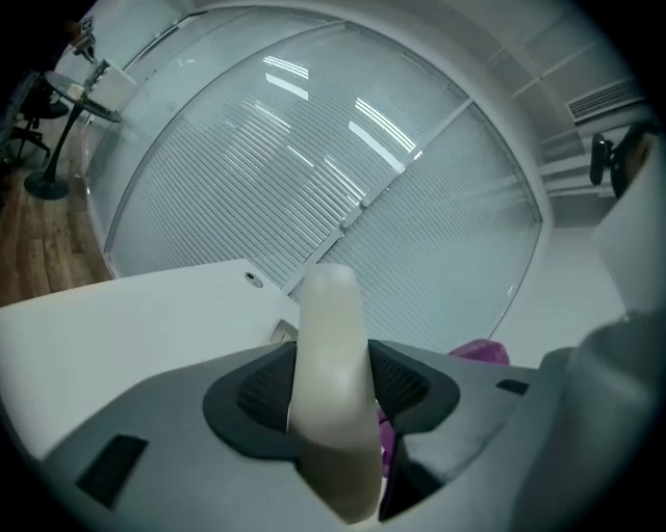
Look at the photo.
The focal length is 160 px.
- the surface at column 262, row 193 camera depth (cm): 52.8
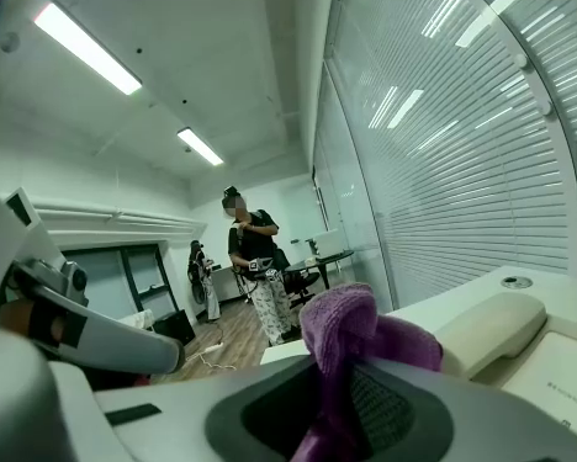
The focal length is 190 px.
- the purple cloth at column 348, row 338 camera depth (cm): 8.5
